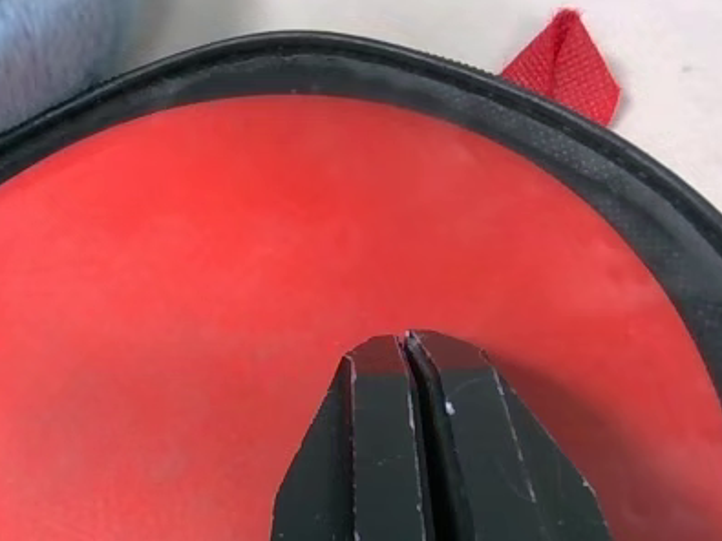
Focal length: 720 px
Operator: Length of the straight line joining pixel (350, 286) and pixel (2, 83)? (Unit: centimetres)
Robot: ~8.3cm.
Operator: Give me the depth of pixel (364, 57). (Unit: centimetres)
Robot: ~14.0cm.
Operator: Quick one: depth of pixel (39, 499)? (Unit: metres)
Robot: ~0.103m.
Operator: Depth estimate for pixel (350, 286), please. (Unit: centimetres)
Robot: ~11.6cm.
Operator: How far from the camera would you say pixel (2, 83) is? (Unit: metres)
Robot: ~0.139m.
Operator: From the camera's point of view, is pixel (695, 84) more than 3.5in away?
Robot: Yes.
